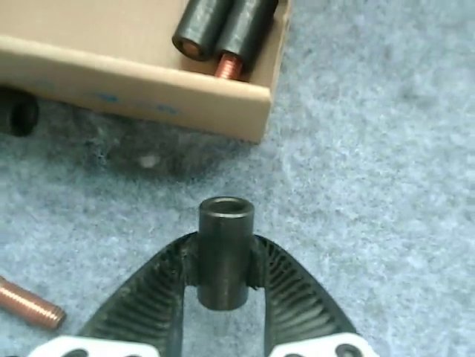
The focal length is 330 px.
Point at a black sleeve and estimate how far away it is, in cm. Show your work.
Position in the image: (224, 256)
Endpoints: (221, 310), (228, 197)
Size in pixels = √((228 - 221)² + (310 - 197)²) = 113 px
Actual size ≈ 3.8 cm
Distance = focal length × actual size / size in pixels = 330 × 3.8 / 113 = 11.1 cm
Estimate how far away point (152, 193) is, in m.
0.148
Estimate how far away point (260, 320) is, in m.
0.141
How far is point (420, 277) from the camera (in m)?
0.144
